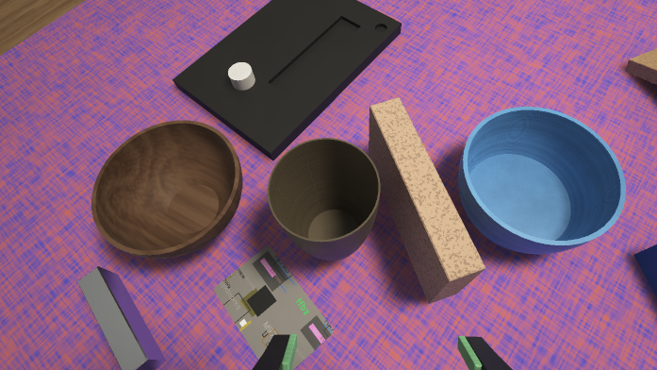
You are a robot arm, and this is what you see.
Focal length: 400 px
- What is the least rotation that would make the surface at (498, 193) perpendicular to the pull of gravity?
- 0 degrees.
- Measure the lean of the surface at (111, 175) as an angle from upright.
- 7 degrees.
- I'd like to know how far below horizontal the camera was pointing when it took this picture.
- 65 degrees.
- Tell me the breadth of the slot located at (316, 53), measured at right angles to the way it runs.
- 2.7 cm.
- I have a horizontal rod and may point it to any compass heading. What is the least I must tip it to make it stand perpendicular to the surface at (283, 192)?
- 4 degrees.
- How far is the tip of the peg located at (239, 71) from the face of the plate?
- 1.5 cm.
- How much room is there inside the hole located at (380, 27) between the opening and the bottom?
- 0.4 cm.
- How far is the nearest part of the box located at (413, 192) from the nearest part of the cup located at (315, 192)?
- 1.6 cm.
